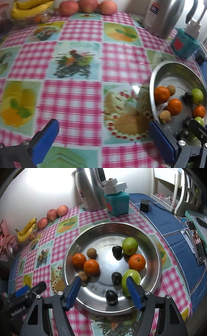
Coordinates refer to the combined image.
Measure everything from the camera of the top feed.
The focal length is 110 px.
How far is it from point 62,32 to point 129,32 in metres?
0.210

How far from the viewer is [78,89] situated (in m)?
0.200

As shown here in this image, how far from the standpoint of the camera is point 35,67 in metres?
0.214

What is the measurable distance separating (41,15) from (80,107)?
352 millimetres

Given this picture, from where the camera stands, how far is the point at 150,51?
279mm

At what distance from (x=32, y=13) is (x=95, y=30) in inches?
9.71

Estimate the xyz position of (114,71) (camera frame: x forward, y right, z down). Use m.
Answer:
(0.230, 0.024, -0.027)

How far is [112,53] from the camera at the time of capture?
25.4 centimetres

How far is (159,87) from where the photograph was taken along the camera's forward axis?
0.194 m

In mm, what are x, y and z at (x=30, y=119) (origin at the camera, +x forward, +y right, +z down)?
(158, -138, 66)

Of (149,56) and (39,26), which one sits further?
(39,26)

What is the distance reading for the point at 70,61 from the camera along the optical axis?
23.0cm

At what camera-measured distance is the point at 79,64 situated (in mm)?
229

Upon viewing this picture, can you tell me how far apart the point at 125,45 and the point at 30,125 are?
0.967 ft

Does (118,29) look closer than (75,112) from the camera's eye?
No

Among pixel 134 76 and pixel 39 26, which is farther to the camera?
pixel 39 26

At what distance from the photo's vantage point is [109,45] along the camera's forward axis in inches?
10.54
